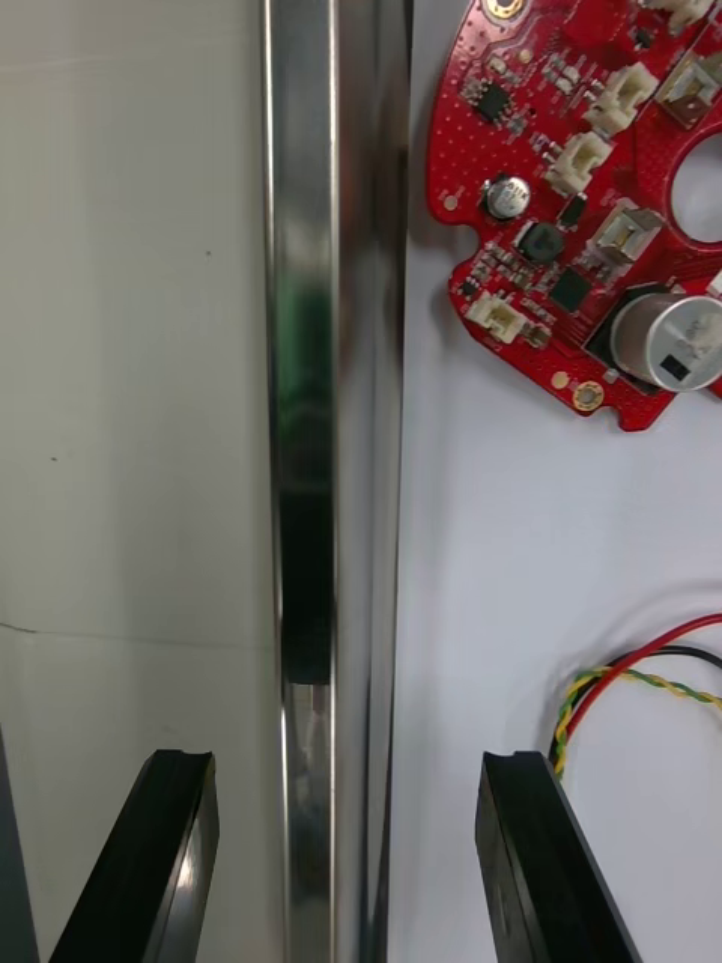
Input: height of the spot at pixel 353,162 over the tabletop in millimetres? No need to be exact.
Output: 25 millimetres
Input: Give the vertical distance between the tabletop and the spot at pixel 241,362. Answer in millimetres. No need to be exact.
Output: 0 millimetres
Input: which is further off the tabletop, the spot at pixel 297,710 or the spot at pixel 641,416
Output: the spot at pixel 297,710
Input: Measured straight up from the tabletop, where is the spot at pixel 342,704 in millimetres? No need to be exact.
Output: 29 millimetres
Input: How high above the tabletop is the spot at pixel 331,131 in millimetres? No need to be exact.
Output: 30 millimetres
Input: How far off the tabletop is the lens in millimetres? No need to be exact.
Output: 126 millimetres
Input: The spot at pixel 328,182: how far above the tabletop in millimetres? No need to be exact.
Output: 30 millimetres
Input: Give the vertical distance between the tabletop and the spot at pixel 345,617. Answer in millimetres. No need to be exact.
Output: 28 millimetres
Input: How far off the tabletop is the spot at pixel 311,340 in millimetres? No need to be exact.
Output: 31 millimetres
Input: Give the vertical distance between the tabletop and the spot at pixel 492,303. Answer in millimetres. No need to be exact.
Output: 16 millimetres
